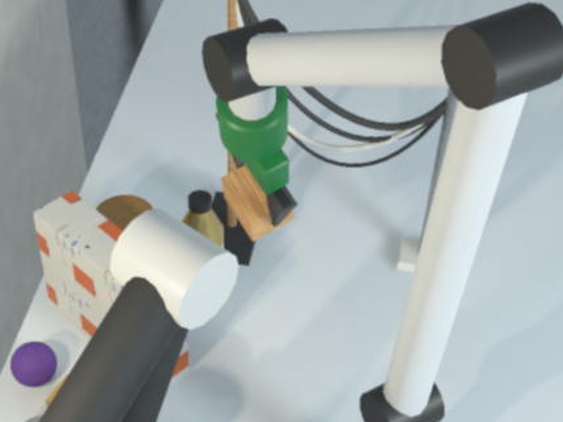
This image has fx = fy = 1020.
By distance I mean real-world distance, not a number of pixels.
The vector from pixel (554, 359) to pixel (202, 33) has a length of 2.9 feet.
The depth of pixel (76, 282) is 4.1 feet.
Along the camera's viewing axis, pixel (239, 213) is 3.8 feet out.
From the lens, pixel (250, 251) is about 4.7 feet away.
